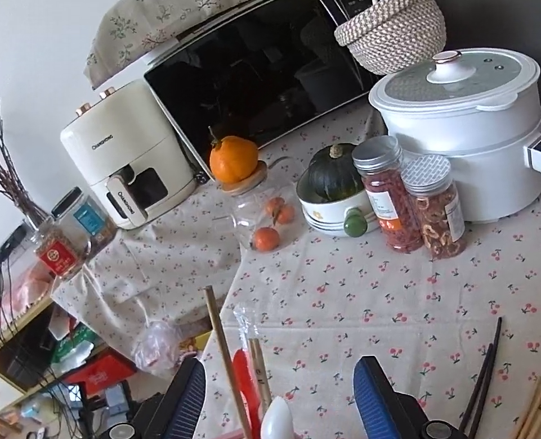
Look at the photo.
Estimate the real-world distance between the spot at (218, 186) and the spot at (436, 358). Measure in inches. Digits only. 21.3
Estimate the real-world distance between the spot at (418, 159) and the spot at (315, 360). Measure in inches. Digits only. 10.3
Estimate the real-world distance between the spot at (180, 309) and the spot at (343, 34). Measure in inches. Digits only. 25.9
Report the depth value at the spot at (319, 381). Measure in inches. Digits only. 13.8
